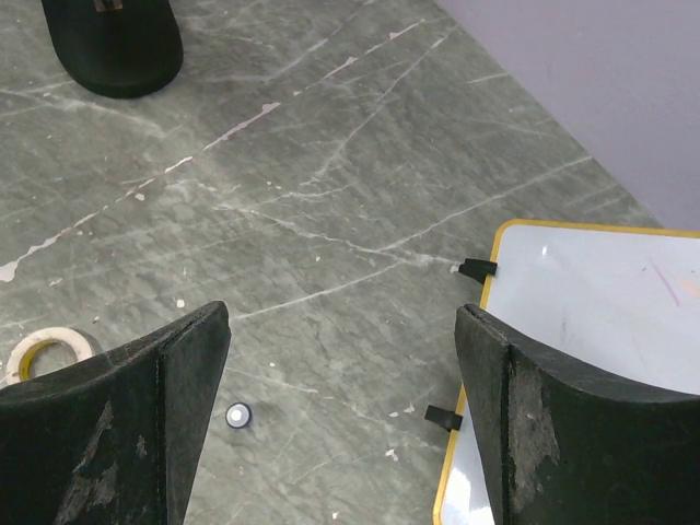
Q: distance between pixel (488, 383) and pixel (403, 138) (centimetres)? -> roughly 40.6 centimeters
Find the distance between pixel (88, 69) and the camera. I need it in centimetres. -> roughly 42.0 centimeters
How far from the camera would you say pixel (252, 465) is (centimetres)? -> roughly 35.1 centimeters
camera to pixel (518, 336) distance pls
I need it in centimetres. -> roughly 11.2 centimeters
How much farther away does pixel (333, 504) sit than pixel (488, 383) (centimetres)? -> roughly 23.7 centimeters
